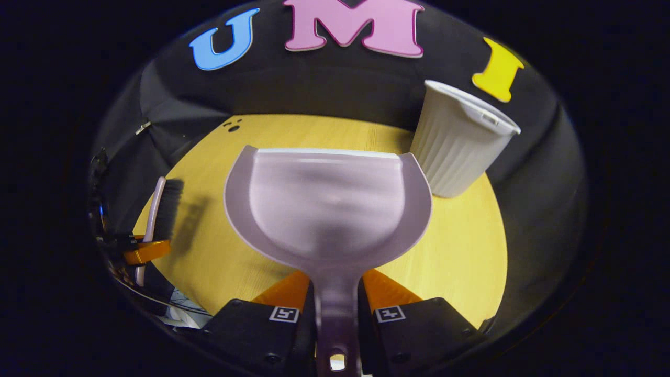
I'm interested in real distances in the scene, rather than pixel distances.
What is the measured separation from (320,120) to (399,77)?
25.3cm

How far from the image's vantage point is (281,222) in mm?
164

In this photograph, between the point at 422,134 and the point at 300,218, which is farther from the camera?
the point at 422,134

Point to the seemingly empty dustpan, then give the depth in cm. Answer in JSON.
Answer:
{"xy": [327, 204], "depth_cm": 17.5}

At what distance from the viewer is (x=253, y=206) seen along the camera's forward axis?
6.57 inches

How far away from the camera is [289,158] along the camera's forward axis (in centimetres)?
19.1

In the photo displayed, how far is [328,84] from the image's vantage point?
0.331 metres

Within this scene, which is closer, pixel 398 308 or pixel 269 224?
pixel 398 308

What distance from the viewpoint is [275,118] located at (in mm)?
446

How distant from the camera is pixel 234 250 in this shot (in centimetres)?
20.4

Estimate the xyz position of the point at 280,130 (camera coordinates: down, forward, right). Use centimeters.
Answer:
(-18.6, 39.8, -14.6)

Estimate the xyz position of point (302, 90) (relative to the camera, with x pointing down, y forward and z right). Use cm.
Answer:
(-30.6, 35.9, -8.9)

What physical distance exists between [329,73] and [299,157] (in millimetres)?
293

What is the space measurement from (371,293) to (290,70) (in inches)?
19.17

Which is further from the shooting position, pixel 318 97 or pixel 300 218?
pixel 318 97

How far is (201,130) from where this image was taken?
17.53 inches

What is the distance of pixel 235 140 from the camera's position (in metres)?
0.380

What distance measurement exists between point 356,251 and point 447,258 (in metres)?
0.162

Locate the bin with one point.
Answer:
(455, 146)
